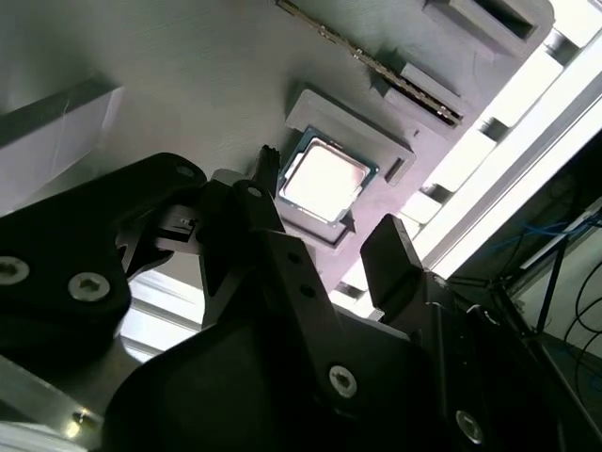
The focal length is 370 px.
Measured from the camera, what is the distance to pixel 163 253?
10.6cm

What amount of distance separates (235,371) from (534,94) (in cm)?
17.7

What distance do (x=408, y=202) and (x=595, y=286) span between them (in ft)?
4.296

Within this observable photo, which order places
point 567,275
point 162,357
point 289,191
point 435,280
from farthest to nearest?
1. point 567,275
2. point 289,191
3. point 435,280
4. point 162,357

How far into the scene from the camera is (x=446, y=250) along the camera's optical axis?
0.215 meters

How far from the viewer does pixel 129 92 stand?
0.532 ft

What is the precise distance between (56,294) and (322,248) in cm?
13.9

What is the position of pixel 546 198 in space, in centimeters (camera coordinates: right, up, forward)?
(76.2, 7.6, 113.8)

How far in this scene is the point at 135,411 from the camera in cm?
5.4

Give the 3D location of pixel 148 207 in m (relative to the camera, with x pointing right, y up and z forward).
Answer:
(-0.038, 0.004, 0.093)

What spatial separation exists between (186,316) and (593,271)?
4.283ft

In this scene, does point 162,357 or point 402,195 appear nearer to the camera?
point 162,357

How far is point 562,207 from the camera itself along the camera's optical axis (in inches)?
45.22

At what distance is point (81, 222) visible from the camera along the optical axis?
0.256 ft

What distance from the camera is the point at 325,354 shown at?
0.226ft

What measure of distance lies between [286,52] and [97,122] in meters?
0.086

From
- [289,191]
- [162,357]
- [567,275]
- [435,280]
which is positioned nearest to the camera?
[162,357]

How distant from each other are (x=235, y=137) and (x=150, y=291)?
0.123 metres

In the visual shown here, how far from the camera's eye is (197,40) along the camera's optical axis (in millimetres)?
151

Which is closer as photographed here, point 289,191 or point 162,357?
point 162,357

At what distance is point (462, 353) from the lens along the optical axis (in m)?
0.089

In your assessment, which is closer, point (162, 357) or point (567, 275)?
point (162, 357)

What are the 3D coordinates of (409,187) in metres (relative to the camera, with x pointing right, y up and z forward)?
(0.054, 0.017, 0.184)
